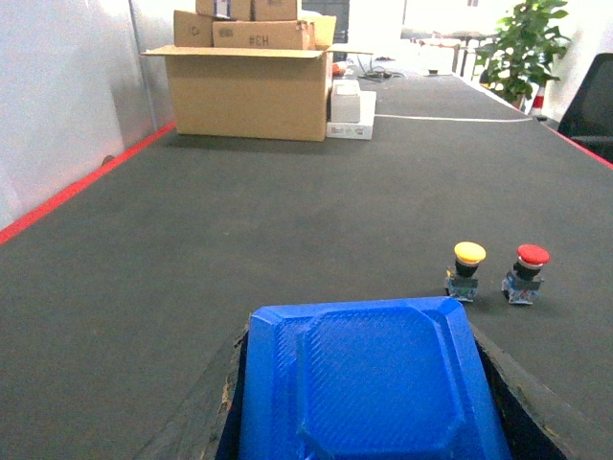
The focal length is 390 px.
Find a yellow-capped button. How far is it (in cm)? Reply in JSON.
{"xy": [469, 253], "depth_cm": 50.0}
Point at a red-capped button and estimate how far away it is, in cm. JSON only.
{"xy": [533, 254], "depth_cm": 49.8}
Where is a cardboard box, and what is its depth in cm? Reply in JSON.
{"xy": [192, 28], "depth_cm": 107.0}
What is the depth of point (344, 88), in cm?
123.7
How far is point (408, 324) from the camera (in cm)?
7.7
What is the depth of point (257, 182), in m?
0.889
